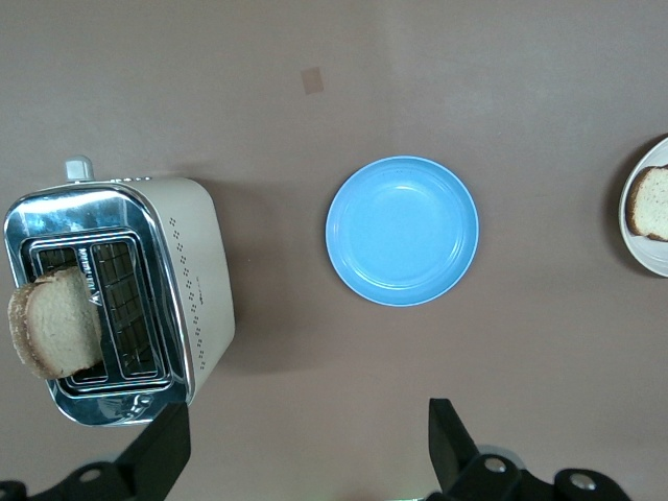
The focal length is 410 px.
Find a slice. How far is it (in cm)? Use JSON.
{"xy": [54, 320], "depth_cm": 36.9}
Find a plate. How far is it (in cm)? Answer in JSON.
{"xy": [402, 229], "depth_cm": 54.1}
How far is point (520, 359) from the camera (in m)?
0.585
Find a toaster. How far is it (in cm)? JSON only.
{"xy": [142, 239], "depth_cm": 37.4}
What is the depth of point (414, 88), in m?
0.510
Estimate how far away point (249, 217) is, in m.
0.550
